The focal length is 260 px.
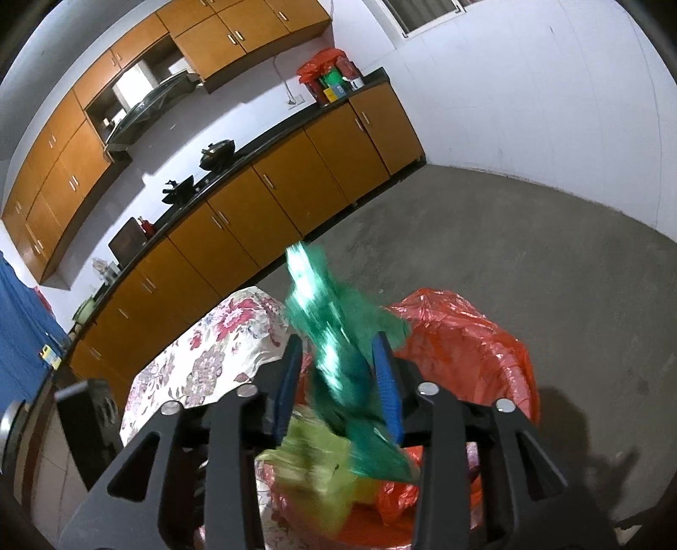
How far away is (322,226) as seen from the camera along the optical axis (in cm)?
189.5

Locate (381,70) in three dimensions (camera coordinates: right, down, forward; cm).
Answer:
(32.0, -149.0, 145.4)

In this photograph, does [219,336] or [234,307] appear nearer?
[219,336]

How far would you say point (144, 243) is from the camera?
1.83 meters

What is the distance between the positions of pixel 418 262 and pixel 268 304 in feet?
2.57

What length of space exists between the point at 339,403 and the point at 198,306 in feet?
6.45

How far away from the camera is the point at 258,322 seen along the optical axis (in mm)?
483

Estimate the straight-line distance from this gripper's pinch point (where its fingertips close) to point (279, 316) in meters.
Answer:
0.45

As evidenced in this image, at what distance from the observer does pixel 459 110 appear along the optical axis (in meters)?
1.20

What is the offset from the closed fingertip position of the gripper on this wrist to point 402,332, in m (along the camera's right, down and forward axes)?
(0.036, -0.003, 0.015)

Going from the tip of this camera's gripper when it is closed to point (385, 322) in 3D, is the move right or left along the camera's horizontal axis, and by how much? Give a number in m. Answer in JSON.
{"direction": "right", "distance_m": 0.025}

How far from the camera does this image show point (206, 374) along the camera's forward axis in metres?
0.42

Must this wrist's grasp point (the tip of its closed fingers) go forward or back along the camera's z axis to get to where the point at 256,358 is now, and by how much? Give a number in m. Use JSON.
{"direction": "forward", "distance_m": 0.260}

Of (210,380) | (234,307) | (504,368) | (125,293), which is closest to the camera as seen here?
(504,368)

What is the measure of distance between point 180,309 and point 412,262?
1663 millimetres

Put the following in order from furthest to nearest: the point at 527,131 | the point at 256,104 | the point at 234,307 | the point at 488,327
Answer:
the point at 256,104
the point at 527,131
the point at 234,307
the point at 488,327

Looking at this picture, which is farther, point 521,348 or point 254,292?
point 254,292

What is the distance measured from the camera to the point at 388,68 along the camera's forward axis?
139.0cm

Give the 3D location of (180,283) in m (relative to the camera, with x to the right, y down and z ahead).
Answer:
(-1.137, 0.059, 1.638)

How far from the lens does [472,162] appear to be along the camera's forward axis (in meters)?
1.43

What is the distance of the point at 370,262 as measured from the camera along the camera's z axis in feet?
4.37

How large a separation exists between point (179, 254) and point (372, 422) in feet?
6.06

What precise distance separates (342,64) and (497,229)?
174.5 centimetres

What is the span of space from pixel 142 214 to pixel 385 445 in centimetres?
250.1

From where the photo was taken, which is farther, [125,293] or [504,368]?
[125,293]

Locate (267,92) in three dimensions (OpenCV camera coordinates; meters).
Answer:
(-0.590, -1.528, 1.746)

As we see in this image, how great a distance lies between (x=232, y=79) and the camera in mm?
1593
